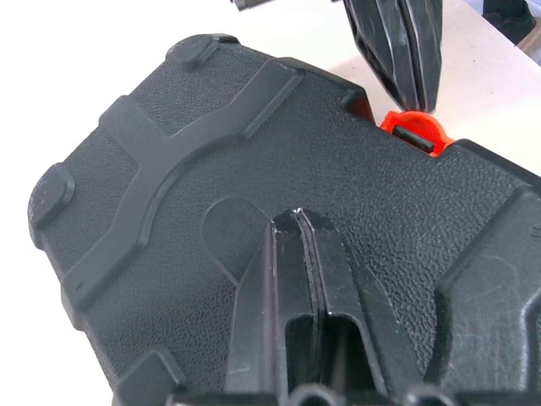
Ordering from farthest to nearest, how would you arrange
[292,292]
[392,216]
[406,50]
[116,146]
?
[116,146] → [406,50] → [392,216] → [292,292]

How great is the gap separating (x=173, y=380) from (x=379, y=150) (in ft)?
0.302

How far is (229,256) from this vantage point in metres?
0.111

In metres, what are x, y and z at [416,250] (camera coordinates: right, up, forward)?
(0.039, -0.013, 0.090)

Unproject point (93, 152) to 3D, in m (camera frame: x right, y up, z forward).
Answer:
(-0.084, 0.024, 0.157)

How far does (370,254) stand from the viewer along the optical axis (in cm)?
9.3

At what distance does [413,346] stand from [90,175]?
0.145 metres

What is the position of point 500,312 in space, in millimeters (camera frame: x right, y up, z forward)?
(53, -25, 75)

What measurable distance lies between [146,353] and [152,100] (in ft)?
0.360

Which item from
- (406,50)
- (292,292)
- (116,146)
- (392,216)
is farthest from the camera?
(116,146)

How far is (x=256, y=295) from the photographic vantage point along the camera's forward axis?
0.063m

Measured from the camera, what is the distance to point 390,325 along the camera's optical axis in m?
0.062

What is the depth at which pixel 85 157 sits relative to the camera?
0.518 ft

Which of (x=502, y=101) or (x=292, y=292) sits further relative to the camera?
(x=502, y=101)

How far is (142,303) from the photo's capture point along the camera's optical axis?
0.115m

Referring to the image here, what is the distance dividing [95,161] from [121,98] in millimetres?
34

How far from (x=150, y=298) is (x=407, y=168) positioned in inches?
3.69

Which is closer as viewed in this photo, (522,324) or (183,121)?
(522,324)

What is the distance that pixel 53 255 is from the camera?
0.141 metres

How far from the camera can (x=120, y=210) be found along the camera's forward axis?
5.28 inches

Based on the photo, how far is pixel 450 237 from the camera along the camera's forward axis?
8.9 cm

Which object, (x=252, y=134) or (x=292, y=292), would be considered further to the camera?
(x=252, y=134)

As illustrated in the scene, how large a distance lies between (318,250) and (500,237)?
49 mm
